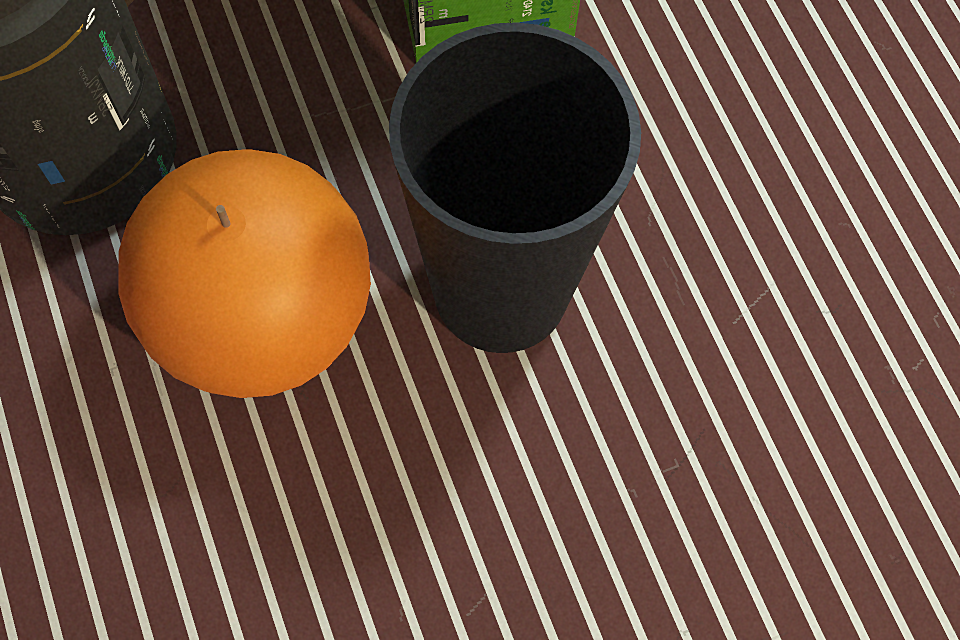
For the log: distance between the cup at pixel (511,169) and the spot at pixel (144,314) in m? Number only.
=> 0.128
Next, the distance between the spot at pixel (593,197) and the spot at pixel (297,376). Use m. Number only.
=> 0.109
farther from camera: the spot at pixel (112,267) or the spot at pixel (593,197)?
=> spot at pixel (112,267)
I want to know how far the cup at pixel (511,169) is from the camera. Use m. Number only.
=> 0.410
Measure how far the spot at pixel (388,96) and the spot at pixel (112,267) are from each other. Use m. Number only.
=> 0.122
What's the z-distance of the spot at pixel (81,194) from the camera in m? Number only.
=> 0.417
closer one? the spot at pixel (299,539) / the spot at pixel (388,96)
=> spot at pixel (299,539)
